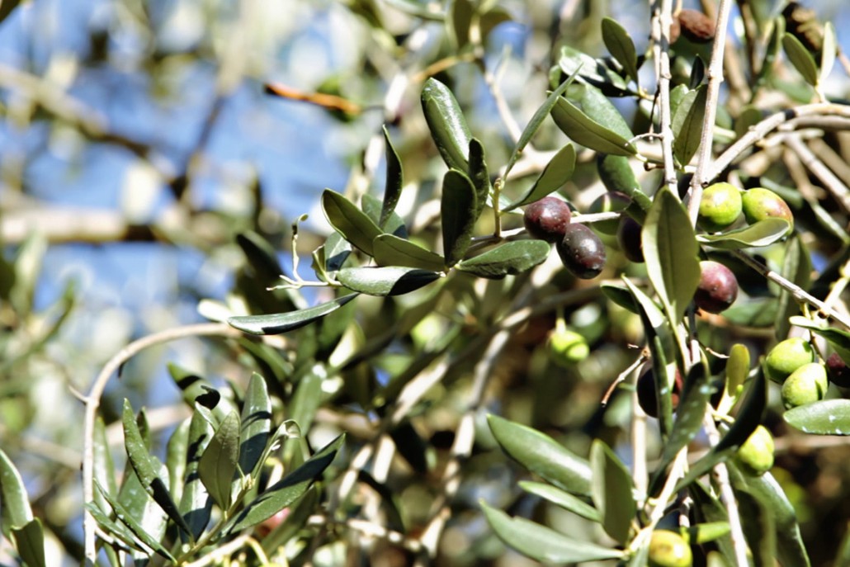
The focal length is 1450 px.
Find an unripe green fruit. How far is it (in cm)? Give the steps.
Location: (757, 452)
Opposite edges: (749, 474), (765, 427)
Apparent size = sqrt((765 - 749)^2 + (474 - 427)^2) = 50 px
True size ≈ 1.6 cm
Distance from the camera = focal length * true size / apparent size = 1450 * 1.6 / 50 = 46.4 cm
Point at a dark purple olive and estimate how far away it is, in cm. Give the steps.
Location: (582, 252)
Opposite edges: (569, 225), (594, 277)
Apparent size = sqrt((594 - 569)^2 + (277 - 225)^2) = 58 px
True size ≈ 2.0 cm
Distance from the camera = focal length * true size / apparent size = 1450 * 2.0 / 58 = 50.0 cm
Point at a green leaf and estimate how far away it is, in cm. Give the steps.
Location: (672, 253)
Opposite edges: (663, 189), (678, 321)
Apparent size = sqrt((678 - 663)^2 + (321 - 189)^2) = 133 px
True size ≈ 4.0 cm
Distance from the camera = focal length * true size / apparent size = 1450 * 4.0 / 133 = 43.6 cm
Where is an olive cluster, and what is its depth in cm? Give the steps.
Location: (566, 236)
Opposite edges: (531, 203), (601, 272)
Apparent size = sqrt((601 - 531)^2 + (272 - 203)^2) = 98 px
True size ≈ 3.4 cm
Distance from the camera = focal length * true size / apparent size = 1450 * 3.4 / 98 = 50.3 cm
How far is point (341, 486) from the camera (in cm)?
64.1
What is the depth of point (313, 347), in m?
0.646
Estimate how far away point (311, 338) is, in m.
0.645
